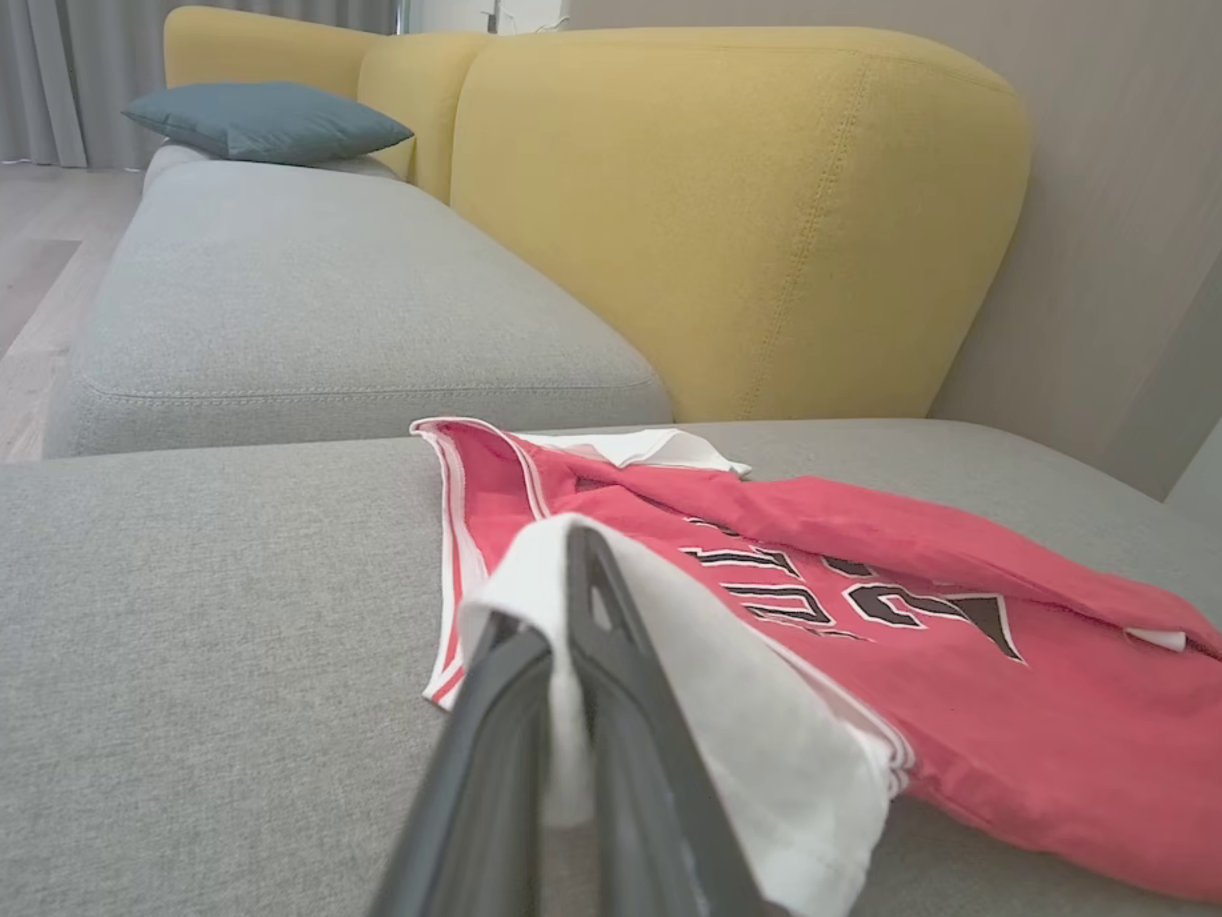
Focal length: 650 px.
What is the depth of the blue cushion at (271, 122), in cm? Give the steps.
Actual size ≈ 65.1 cm
Edge pixels: (124, 111), (411, 133)
Size in pixels = √((411 − 124)² + (133 − 111)²) = 288 px
Depth = focal length × actual size ÷ size in pixels = 650 × 65.1 ÷ 288 = 146.9 cm
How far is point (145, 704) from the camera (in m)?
0.20
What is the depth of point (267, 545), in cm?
27.8
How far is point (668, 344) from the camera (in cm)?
74.3
